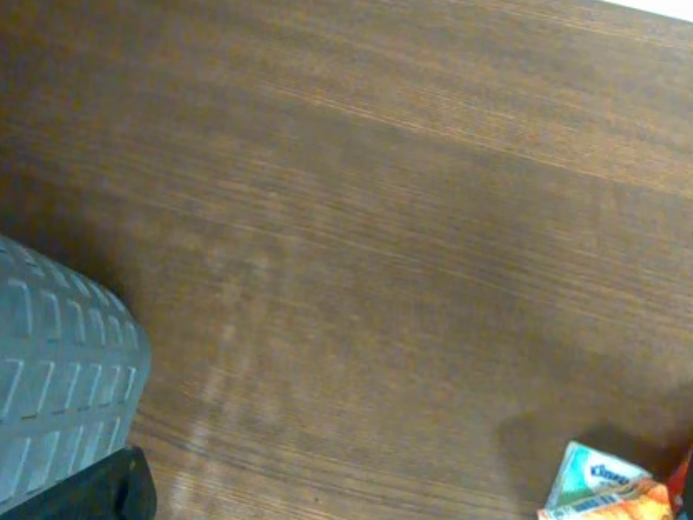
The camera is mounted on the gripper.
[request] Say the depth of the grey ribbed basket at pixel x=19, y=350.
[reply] 8.7 inches
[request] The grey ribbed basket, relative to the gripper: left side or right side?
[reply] Left
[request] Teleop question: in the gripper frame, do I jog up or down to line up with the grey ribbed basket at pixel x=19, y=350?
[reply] Down
